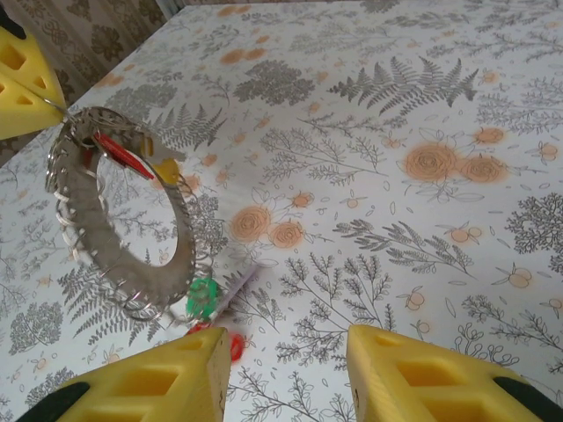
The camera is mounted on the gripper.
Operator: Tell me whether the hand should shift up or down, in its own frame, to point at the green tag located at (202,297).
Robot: down
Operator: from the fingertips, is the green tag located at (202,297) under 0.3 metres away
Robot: yes
